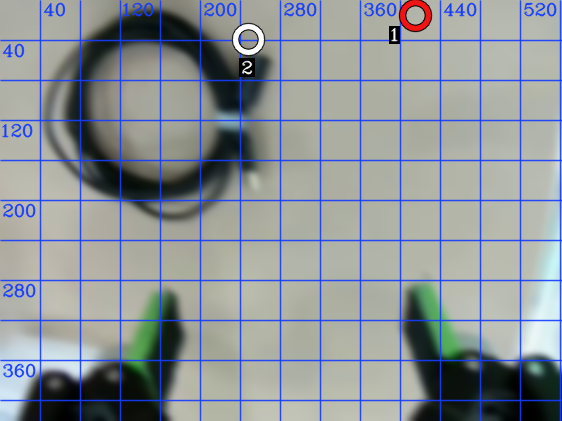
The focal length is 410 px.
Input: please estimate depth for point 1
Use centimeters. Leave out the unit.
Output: 22.1
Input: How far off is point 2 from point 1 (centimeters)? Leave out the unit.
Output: 10.6
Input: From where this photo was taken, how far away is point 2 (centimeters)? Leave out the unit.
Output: 23.8
